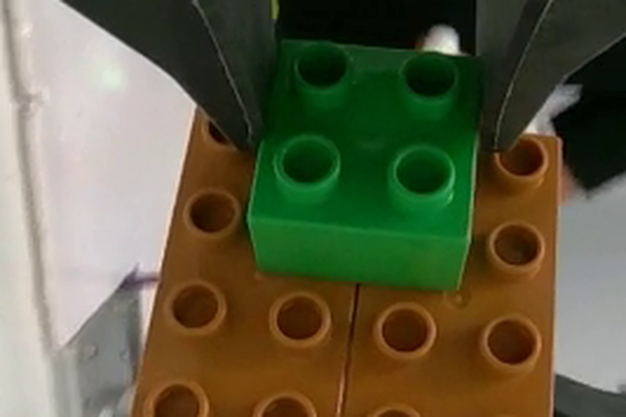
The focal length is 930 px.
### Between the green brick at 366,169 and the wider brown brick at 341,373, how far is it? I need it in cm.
3.0 cm.

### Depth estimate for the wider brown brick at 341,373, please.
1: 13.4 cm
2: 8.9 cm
1

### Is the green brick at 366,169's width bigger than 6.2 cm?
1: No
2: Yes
1

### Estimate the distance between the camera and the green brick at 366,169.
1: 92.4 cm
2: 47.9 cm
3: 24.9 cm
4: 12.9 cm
4

